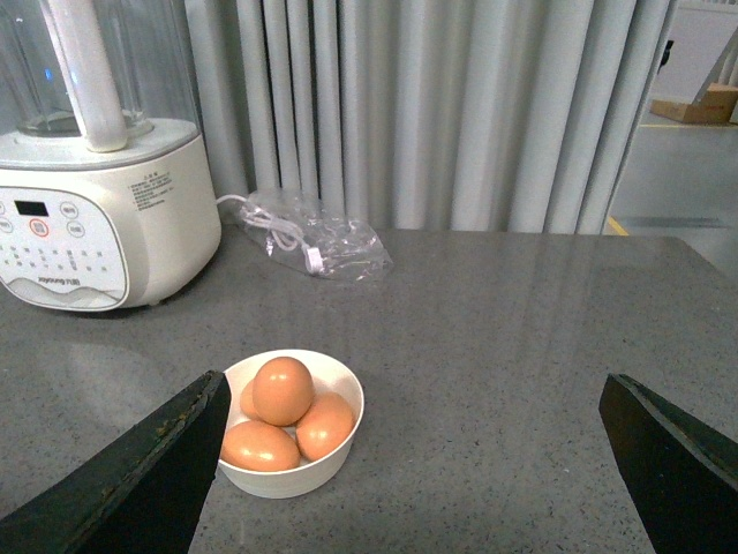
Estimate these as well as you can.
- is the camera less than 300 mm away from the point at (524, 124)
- no
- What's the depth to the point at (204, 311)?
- 523 mm
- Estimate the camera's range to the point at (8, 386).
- 414 mm
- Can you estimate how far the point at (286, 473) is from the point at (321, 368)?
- 105 mm
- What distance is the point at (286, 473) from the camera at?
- 289 mm
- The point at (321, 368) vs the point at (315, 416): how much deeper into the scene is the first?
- 52 mm
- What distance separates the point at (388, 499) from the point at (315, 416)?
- 76 mm
